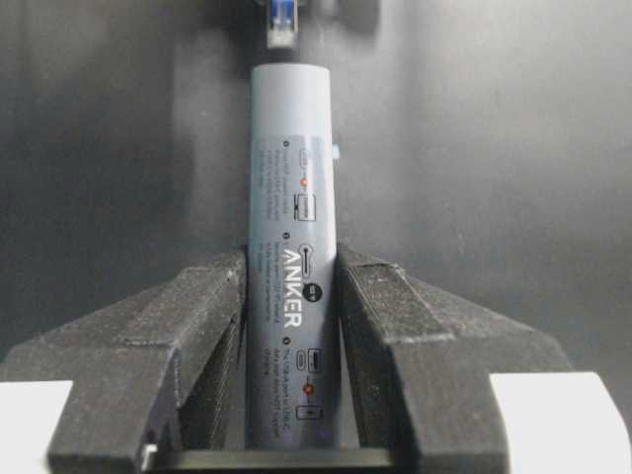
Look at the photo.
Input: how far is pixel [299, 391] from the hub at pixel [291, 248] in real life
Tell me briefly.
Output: About 3.4 centimeters apart.
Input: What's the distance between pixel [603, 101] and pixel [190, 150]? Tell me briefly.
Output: Straight line: 18.7 centimeters.
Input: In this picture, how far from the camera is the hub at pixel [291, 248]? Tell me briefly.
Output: Around 15.1 centimeters.
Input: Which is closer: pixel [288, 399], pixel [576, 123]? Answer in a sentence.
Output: It looks like pixel [288, 399] is nearer.
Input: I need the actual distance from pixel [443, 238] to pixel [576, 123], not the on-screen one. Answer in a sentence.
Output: I get 8.0 centimeters.
